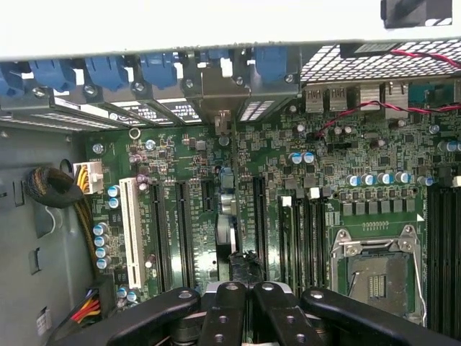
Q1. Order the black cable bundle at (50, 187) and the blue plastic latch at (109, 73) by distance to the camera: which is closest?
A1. the blue plastic latch

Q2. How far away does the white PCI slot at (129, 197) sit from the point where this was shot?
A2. approximately 21.5 centimetres

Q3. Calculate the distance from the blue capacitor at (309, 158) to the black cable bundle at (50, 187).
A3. approximately 17.6 centimetres

